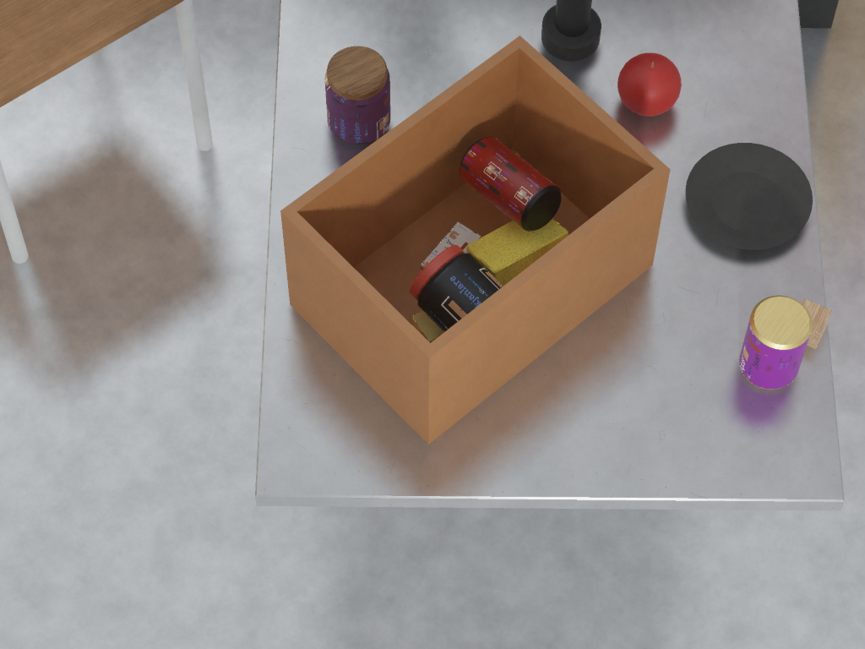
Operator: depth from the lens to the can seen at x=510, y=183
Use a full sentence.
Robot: The z-distance from the camera to the can seen at x=510, y=183 is 2.68 m.
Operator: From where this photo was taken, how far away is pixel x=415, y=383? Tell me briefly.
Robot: Pixel x=415, y=383 lies at roughly 2.57 m from the camera.
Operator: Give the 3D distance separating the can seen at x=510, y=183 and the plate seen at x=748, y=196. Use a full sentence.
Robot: The segment joining the can seen at x=510, y=183 and the plate seen at x=748, y=196 has a length of 0.35 m.
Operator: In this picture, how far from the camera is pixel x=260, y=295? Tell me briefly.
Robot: The z-distance from the camera to pixel x=260, y=295 is 3.72 m.
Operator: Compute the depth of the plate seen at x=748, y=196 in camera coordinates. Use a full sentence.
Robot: From the viewpoint of this photo, the plate seen at x=748, y=196 is 2.84 m away.
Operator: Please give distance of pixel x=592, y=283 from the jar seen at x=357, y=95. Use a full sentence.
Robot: The distance of pixel x=592, y=283 from the jar seen at x=357, y=95 is about 0.39 m.
